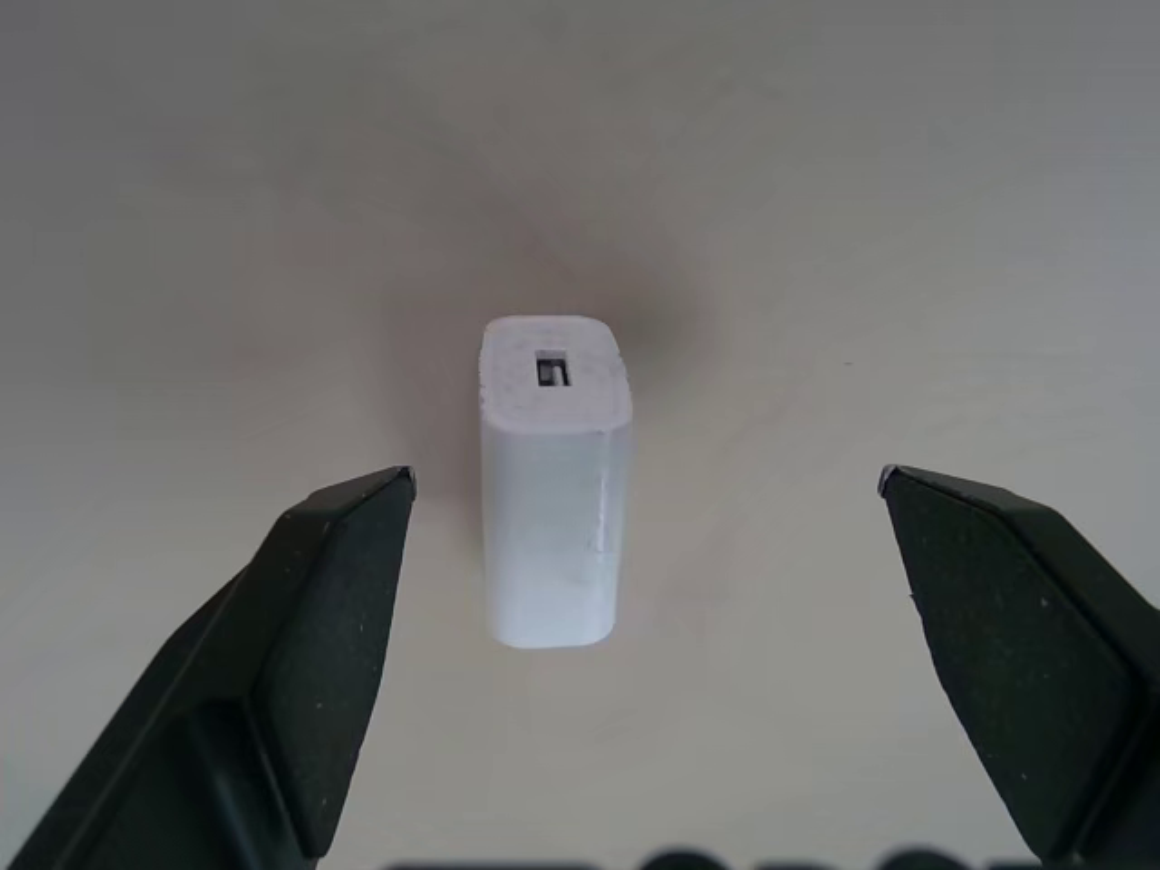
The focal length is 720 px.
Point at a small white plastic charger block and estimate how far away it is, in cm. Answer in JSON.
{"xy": [553, 381], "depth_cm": 10.8}
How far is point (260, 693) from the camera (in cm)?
5.9
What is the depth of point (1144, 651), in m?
0.060
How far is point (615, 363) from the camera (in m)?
0.112
